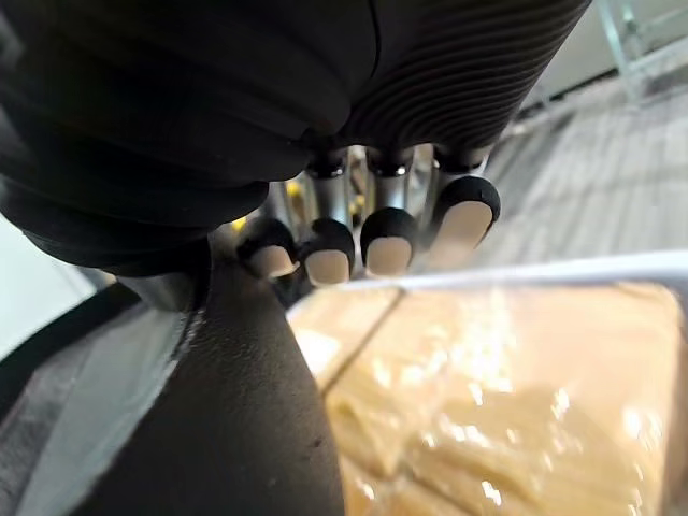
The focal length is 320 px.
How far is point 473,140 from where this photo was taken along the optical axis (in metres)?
0.084

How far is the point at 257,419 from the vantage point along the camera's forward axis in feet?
0.247

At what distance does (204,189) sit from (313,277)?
0.154 ft

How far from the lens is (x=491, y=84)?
6.8 cm

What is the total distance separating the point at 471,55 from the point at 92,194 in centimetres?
7.2

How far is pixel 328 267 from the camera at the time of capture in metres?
0.103

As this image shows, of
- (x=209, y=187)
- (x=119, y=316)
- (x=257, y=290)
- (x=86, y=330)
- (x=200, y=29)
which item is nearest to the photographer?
(x=200, y=29)

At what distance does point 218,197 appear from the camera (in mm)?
68

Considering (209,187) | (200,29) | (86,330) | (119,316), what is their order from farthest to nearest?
1. (86,330)
2. (119,316)
3. (209,187)
4. (200,29)

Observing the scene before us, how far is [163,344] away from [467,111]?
0.105 meters

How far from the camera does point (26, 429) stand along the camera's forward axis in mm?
131

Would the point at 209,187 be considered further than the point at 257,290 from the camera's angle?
No

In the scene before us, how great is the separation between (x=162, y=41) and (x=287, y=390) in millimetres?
80

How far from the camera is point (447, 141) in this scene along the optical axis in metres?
0.085

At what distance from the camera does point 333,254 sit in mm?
102

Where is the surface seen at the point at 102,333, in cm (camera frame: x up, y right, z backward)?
(-2.6, -9.6, -13.4)

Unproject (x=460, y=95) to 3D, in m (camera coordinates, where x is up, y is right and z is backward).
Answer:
(0.038, 0.027, -0.071)

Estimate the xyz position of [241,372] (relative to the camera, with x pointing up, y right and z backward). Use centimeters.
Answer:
(-2.3, -2.2, -7.5)

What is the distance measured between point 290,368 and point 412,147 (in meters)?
0.072

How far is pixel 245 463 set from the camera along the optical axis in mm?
68

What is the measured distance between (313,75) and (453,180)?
5.3 centimetres

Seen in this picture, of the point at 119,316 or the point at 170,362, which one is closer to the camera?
the point at 170,362
